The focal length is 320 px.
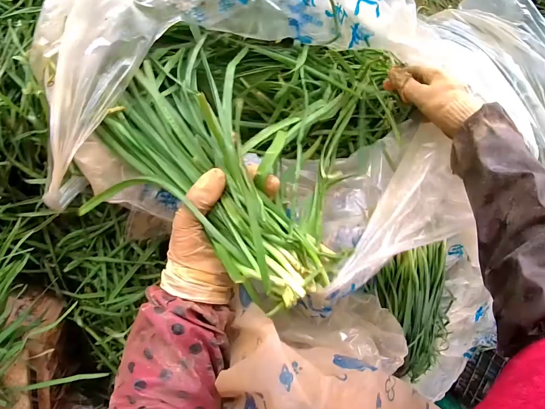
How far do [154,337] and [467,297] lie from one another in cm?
64.3

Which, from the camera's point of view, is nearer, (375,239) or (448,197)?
(375,239)

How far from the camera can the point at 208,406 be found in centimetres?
24.8

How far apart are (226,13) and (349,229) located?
298mm

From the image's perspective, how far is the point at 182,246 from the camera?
0.900 feet

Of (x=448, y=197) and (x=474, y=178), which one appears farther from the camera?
(x=448, y=197)

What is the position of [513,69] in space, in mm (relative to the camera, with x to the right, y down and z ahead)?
(429, -225, 407)

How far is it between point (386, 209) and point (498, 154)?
0.137 meters

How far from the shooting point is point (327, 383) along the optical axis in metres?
0.210

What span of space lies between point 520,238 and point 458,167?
106mm

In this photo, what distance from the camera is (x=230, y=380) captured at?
240mm

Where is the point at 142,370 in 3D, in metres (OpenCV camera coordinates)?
(-0.111, 0.150, 0.244)

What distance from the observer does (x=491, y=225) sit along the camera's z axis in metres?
0.266

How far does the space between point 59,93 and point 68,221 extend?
229 millimetres

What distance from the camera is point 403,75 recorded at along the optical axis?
341 mm

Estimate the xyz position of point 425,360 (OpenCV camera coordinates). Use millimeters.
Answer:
(326, 318, 559)

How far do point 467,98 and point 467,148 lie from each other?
59 mm

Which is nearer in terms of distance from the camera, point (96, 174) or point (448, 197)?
point (96, 174)

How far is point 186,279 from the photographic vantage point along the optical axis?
275mm

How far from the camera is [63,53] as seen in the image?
24.0cm

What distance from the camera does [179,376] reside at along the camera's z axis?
0.793 ft
